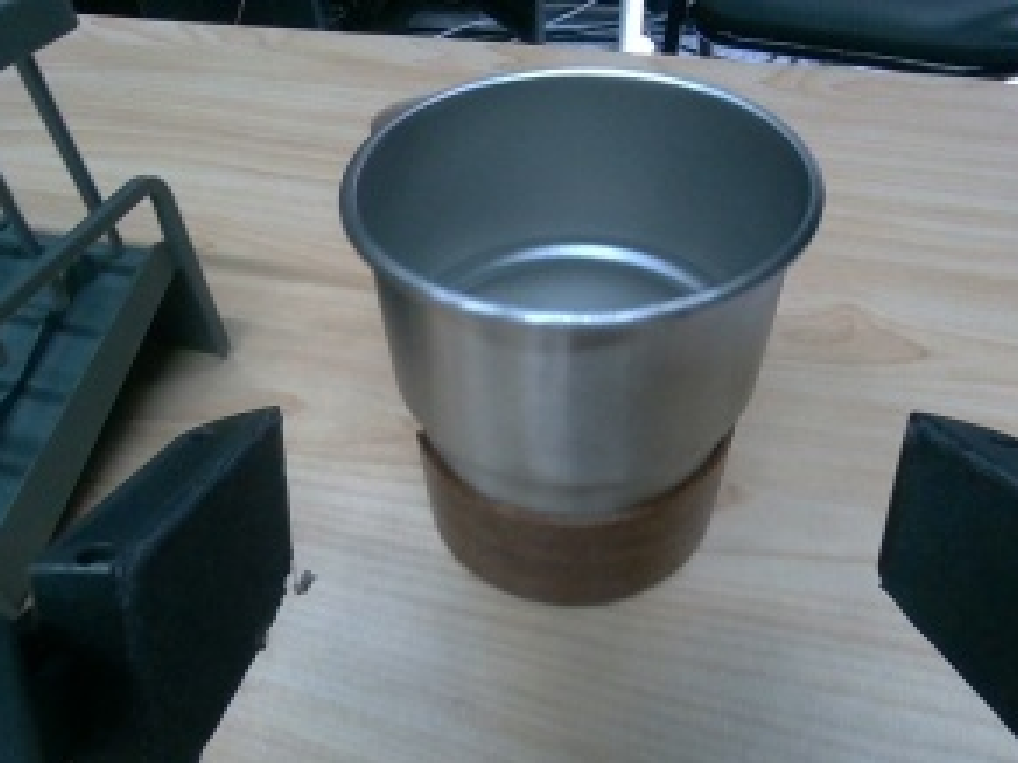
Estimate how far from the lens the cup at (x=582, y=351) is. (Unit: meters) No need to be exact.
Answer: approx. 0.11 meters
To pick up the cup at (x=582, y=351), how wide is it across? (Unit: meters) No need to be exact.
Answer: approx. 0.07 meters
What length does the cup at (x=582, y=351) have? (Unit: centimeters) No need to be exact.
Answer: approx. 10 centimeters
